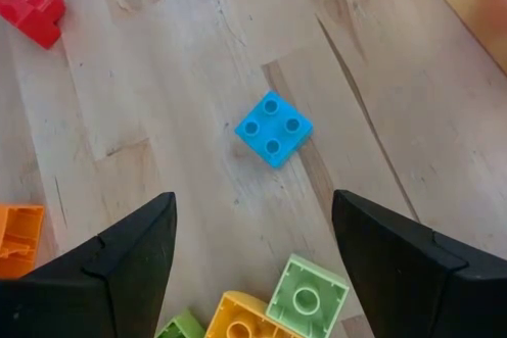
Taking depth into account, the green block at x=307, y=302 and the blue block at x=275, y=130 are 9.1 centimeters apart.
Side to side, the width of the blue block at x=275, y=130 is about 3.4 centimeters.
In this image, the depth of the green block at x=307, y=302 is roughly 16.9 centimeters.
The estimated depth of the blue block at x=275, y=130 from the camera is 18.4 centimeters.
